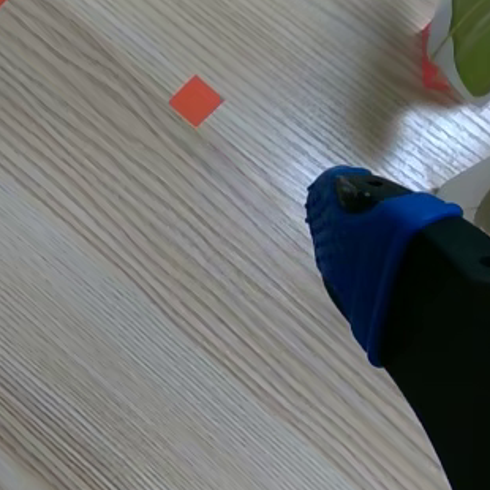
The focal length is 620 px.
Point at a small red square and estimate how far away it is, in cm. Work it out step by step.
Location: (195, 100)
Edges: (181, 115), (209, 87)
Apparent size = sqrt((209 - 181)^2 + (115 - 87)^2) = 40 px
True size ≈ 2.0 cm
Distance from the camera = focal length * true size / apparent size = 620 * 2.0 / 40 = 31.0 cm
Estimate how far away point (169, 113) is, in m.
0.309
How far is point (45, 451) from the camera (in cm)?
27.0
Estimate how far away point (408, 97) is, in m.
0.320
